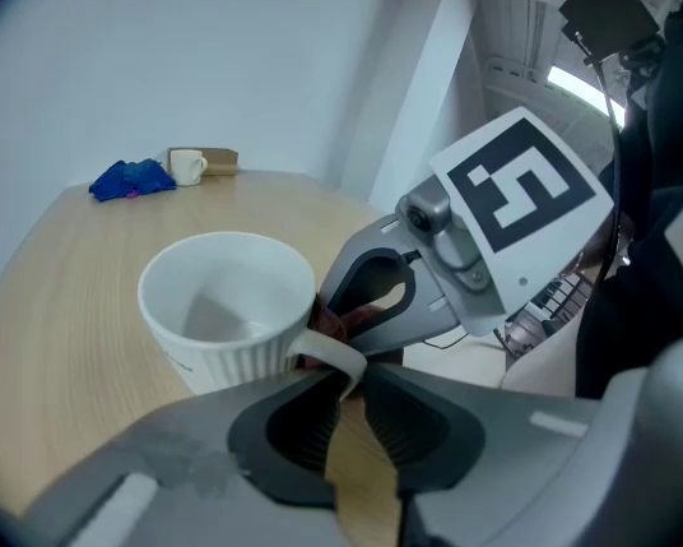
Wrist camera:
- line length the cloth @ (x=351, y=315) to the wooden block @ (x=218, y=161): 694 millimetres.
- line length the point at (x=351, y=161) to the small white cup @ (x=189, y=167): 978 millimetres.
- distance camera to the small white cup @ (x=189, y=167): 393 millimetres.
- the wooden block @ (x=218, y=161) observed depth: 525 millimetres.
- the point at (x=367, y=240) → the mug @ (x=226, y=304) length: 122 millimetres.
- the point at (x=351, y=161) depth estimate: 1126 millimetres.
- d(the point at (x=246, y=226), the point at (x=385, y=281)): 277 millimetres.
